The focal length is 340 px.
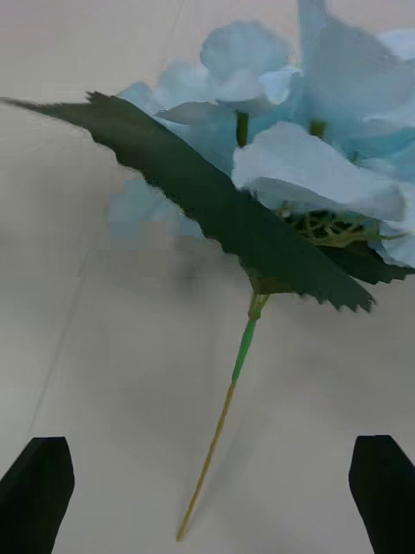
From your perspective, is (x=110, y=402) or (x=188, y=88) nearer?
(x=188, y=88)

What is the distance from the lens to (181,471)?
0.22 m

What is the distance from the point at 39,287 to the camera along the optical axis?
273mm

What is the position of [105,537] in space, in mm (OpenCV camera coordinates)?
(-72, 191, 247)

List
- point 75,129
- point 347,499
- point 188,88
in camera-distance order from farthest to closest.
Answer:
point 75,129, point 347,499, point 188,88

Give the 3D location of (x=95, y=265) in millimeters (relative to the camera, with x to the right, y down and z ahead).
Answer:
(-80, -10, 251)

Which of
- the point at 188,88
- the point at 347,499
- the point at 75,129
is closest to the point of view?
the point at 188,88

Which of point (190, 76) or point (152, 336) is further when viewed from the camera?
point (152, 336)

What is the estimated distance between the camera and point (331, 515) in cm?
18.7

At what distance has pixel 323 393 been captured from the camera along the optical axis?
18.9 centimetres

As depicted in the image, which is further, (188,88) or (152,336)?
(152,336)

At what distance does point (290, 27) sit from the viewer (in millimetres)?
196

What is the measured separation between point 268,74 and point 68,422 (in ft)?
0.87

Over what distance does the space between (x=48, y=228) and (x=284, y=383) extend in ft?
0.69

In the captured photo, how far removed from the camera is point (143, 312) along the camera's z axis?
0.23m

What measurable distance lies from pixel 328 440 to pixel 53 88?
31.8 centimetres

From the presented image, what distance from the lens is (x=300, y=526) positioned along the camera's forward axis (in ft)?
0.63

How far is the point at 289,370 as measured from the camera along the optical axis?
19.6cm

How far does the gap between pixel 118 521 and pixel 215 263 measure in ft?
0.65

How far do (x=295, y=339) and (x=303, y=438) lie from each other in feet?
0.18

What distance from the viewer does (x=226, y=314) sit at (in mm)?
211

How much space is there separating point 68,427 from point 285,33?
30.7cm

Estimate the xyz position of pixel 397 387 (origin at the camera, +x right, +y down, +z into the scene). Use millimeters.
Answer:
(101, 57, 174)
